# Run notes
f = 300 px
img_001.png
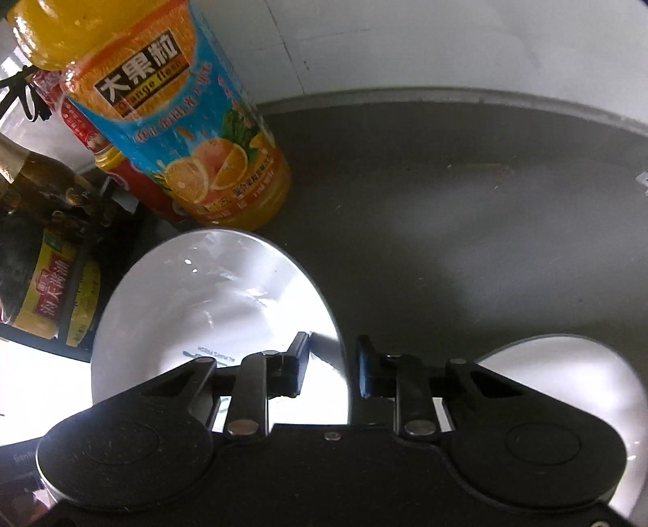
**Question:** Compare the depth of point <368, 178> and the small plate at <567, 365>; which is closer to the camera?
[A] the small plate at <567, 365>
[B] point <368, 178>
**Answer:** A

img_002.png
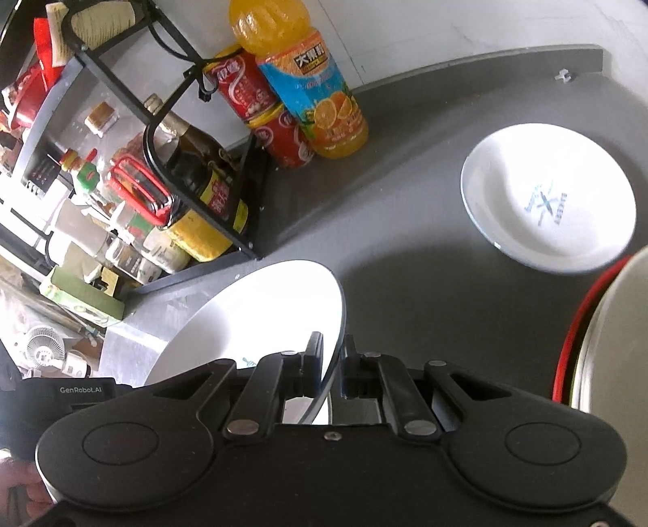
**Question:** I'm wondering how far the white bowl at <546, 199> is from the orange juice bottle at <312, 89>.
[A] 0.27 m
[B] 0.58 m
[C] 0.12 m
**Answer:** A

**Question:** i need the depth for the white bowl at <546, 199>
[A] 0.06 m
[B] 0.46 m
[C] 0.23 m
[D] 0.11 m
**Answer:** C

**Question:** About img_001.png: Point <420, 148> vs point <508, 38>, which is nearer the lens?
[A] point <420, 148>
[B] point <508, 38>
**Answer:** B

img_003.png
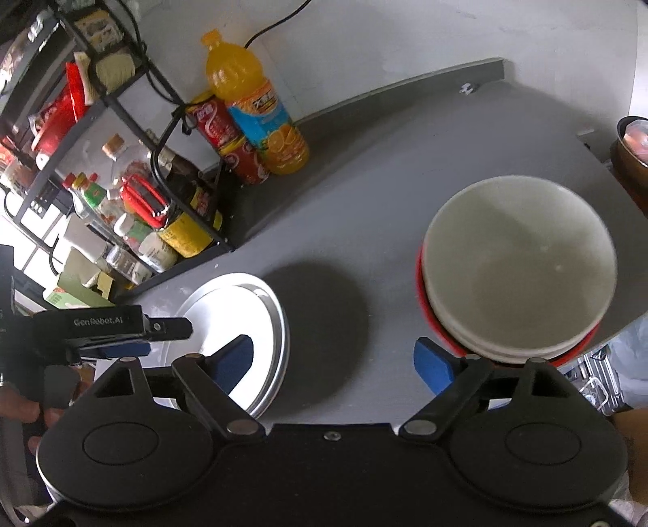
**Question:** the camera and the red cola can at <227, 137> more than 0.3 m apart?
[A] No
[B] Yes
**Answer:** B

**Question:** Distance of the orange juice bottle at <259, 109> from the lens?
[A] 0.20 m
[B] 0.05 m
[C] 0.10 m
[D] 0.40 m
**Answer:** D

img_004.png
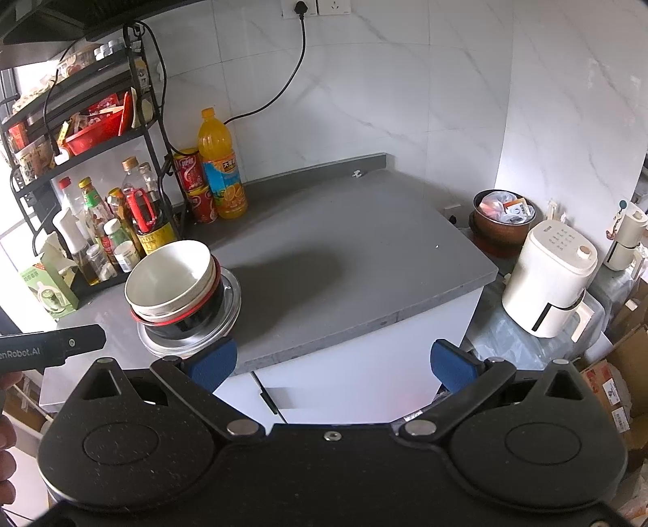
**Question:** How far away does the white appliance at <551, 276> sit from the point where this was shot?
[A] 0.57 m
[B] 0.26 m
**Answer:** A

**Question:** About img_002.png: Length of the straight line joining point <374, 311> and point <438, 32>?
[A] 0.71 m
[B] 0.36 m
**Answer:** B

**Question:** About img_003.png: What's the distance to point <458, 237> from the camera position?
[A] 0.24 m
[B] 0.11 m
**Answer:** A

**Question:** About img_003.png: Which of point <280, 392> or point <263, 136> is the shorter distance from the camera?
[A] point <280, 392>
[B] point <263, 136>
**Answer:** A

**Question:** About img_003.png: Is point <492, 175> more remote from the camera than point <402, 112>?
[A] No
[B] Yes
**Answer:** A

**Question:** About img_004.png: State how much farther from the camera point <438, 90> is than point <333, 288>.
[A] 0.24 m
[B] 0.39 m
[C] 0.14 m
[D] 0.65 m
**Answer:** A

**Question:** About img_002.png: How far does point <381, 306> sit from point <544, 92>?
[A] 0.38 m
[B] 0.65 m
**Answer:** A

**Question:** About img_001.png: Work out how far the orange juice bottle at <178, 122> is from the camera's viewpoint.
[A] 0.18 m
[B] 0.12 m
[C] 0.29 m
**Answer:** B

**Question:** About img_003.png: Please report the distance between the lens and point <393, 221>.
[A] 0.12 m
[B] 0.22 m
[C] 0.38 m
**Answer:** C

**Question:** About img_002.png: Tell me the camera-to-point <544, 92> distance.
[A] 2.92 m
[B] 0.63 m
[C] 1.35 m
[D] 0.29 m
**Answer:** D

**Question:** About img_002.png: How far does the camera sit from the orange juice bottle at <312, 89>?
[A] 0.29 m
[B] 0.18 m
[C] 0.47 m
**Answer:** A

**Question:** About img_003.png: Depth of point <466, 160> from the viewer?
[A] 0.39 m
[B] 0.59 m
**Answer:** A

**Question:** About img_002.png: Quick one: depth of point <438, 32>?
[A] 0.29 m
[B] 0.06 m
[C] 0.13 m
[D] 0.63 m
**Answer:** A

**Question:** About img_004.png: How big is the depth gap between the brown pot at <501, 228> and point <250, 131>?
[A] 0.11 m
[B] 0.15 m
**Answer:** B

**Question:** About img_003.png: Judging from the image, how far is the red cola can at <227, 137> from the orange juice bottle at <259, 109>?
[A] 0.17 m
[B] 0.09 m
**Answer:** B

